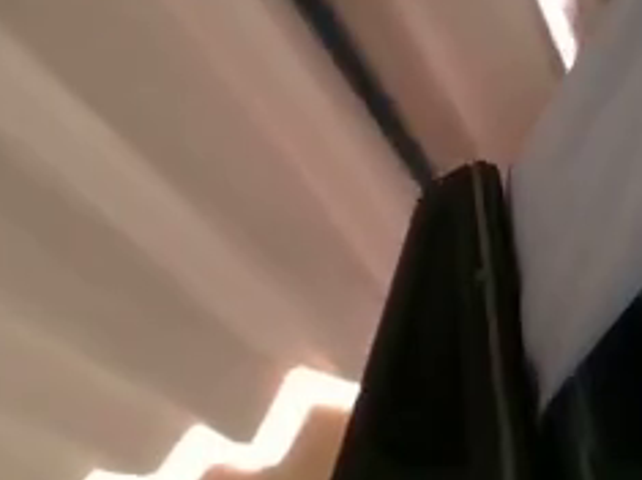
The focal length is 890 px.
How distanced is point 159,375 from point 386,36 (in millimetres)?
524

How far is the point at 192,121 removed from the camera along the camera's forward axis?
84.1cm

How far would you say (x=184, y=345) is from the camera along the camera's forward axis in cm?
112.4

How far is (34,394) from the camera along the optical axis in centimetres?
110.1

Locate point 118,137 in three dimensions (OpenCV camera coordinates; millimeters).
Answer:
(-174, -90, 801)

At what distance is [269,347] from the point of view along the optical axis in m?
1.191

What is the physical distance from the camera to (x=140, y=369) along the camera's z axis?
110.2cm

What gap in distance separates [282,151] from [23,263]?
28.1 centimetres

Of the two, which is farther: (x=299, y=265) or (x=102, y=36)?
(x=299, y=265)

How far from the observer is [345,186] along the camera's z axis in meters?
0.984

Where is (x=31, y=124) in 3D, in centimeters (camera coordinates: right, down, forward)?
(-24.9, -10.1, 80.9)

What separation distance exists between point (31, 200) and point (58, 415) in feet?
1.193

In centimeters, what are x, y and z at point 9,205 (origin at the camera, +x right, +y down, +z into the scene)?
(-29.3, -3.3, 89.0)

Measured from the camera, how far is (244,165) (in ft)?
2.967

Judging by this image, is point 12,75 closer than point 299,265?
Yes

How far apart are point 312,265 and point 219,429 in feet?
1.050

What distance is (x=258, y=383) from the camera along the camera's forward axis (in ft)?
4.077

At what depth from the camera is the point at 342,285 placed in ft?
3.601

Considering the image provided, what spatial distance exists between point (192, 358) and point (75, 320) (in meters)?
0.181

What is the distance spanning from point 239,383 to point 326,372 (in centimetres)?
11.7

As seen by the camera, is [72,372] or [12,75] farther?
[72,372]
